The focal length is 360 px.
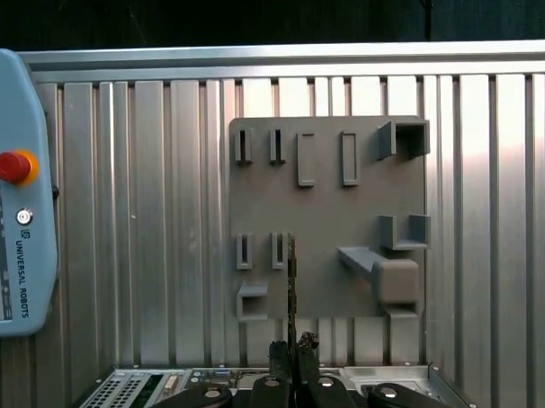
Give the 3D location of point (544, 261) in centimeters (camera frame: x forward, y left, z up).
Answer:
(38.6, -29.6, -6.2)

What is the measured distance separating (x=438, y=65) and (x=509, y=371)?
344 mm

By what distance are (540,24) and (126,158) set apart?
1491 millimetres

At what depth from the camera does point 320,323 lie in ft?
1.27

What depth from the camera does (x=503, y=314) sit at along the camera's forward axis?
386mm

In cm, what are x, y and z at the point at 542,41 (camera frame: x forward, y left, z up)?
(39.0, -29.4, 17.6)

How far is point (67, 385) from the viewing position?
0.39 m

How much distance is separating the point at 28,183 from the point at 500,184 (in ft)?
1.62

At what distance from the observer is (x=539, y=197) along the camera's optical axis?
0.39 metres

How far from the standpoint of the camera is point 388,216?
1.164 feet

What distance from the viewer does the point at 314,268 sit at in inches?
15.07

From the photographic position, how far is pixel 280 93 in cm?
38.7

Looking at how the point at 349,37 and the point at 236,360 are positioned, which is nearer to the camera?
the point at 236,360

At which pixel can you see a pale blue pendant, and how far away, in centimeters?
(8, 214), 35.2 centimeters

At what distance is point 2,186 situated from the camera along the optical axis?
1.151ft

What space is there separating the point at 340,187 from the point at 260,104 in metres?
0.12

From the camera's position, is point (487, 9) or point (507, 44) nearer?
point (507, 44)
